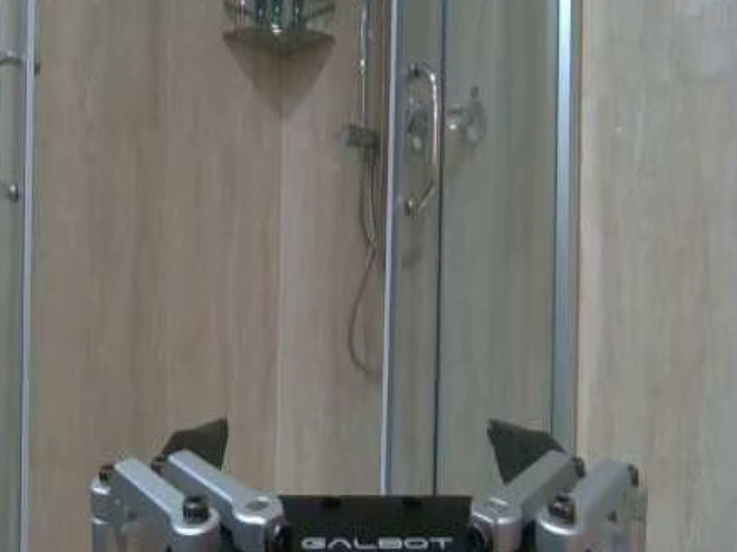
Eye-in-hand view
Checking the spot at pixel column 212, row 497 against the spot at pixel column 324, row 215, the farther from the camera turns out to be the spot at pixel column 324, row 215.
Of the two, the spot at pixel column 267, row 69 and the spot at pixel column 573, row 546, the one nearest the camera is the spot at pixel column 573, row 546.
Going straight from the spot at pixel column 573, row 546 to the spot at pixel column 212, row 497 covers 90 mm.
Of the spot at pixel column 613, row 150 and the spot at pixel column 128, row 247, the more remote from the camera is the spot at pixel column 128, row 247.
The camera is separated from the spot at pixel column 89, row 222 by 1177 mm.
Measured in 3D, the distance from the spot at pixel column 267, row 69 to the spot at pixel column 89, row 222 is 588 mm.
